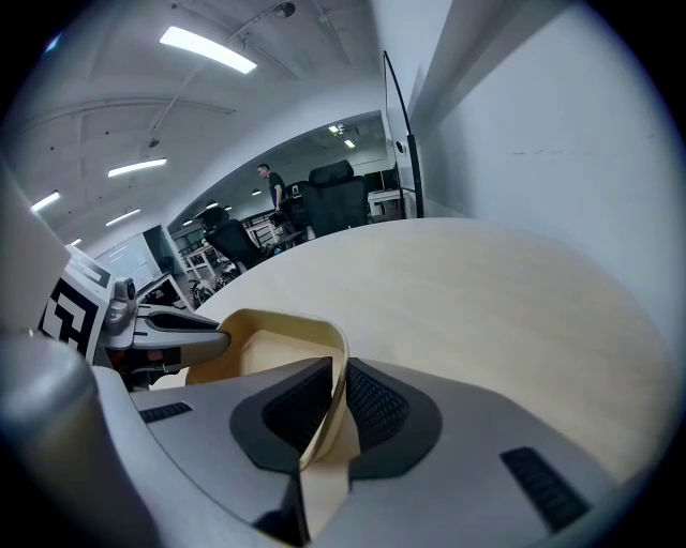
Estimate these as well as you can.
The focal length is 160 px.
is pixel (237, 242) closer than 190 centimetres to the camera
(yes/no)
Answer:
Yes
ok so pixel (412, 148) and pixel (370, 410), which one is further away from the camera in this shot
Answer:
Pixel (412, 148)
Depth comparison between pixel (475, 248) and pixel (238, 166): which is farther?
Answer:
Pixel (238, 166)
